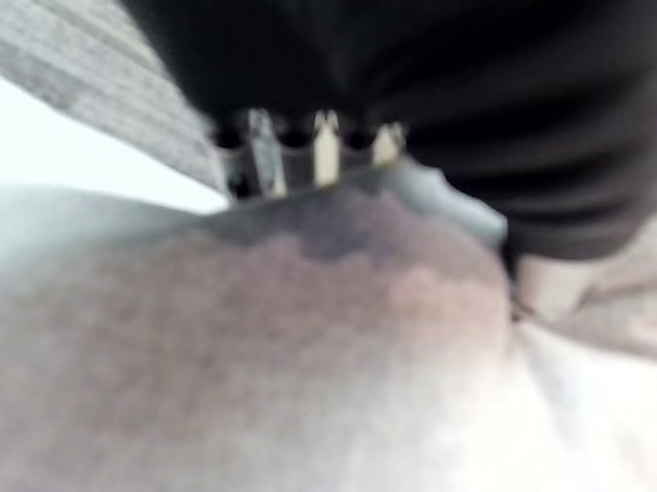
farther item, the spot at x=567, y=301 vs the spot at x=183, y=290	the spot at x=567, y=301
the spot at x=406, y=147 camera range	0.061 meters
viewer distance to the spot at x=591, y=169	0.045 meters
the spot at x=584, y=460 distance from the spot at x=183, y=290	0.111 meters
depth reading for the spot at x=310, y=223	0.074 meters
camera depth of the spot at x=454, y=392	0.068 meters
